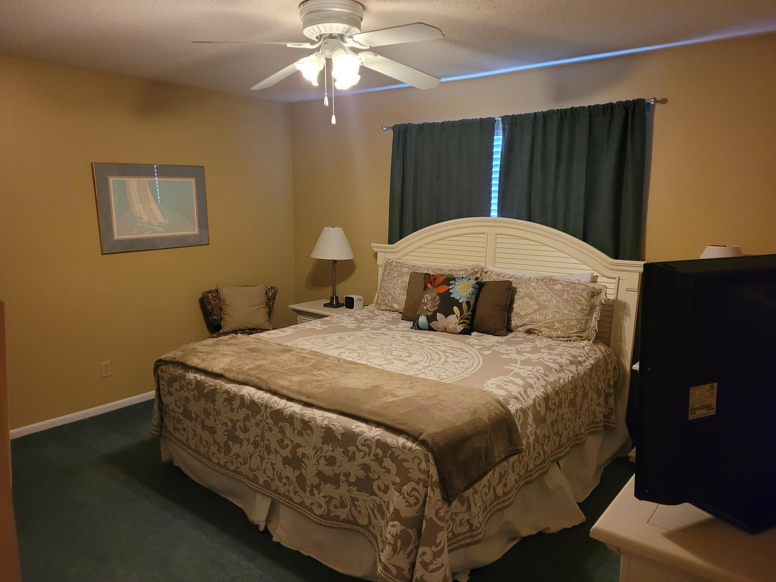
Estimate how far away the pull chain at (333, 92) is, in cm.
276.3
